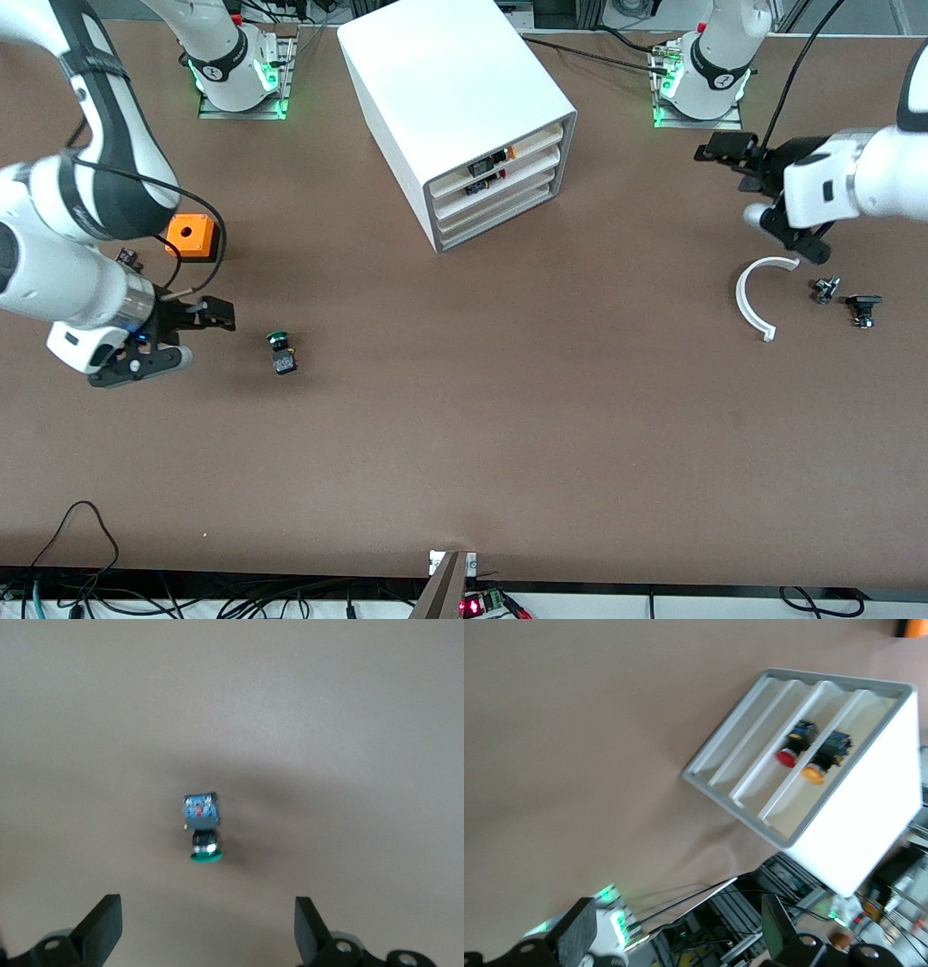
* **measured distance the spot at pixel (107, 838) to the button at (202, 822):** 140 mm.
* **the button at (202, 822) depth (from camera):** 337 mm.
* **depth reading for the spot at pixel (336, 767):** 334 mm.
